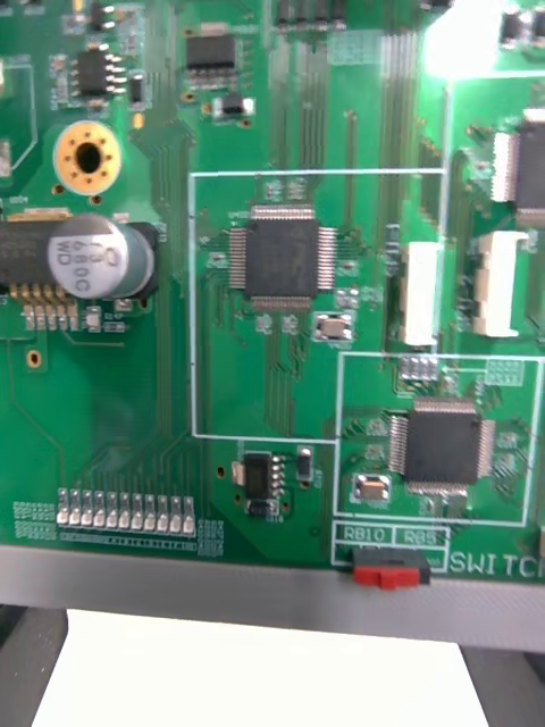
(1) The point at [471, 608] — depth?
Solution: 64mm
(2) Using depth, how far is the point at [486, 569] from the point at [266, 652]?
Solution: 214mm
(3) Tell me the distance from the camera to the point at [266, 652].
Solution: 235mm
